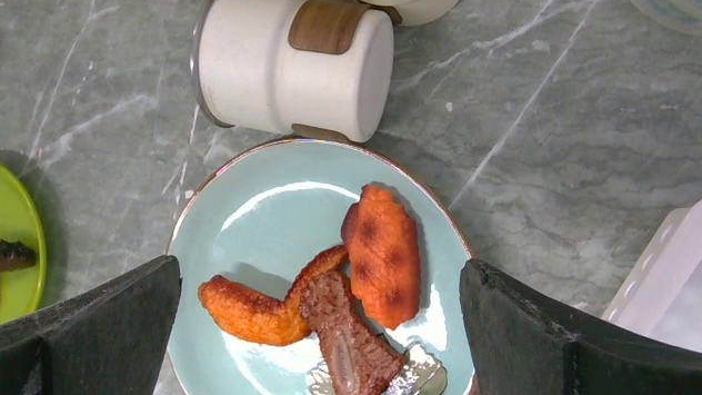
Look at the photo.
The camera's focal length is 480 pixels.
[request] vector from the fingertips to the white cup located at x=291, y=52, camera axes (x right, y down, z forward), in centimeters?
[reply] (-1.5, -8.9, 7.2)
